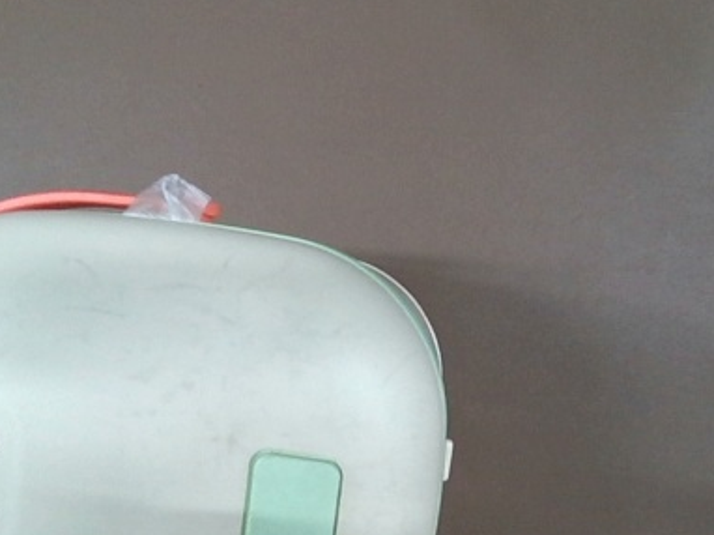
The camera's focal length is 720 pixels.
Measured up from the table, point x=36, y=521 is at 18.6 centimeters.
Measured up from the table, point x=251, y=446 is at 18.4 centimeters.
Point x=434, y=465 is 16.9 centimeters above the table.
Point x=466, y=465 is 0.0 centimeters above the table.
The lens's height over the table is 37.5 centimeters.
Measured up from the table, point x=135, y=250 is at 17.9 centimeters.
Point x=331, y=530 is 18.1 centimeters above the table.
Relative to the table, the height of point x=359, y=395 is 18.0 centimeters.
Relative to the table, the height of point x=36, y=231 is 17.7 centimeters.
